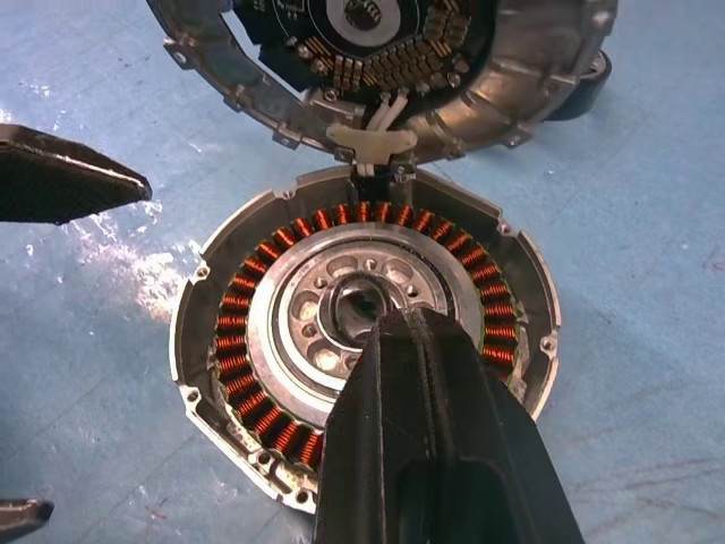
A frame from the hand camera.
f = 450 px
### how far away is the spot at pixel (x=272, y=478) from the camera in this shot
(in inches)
3.8 in

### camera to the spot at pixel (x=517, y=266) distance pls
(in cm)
12.5 cm

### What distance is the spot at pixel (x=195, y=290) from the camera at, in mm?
124 mm

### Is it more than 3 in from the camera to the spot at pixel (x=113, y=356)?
Yes

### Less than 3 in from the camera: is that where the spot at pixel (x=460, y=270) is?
No

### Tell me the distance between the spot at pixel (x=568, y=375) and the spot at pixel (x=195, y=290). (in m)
0.112 m

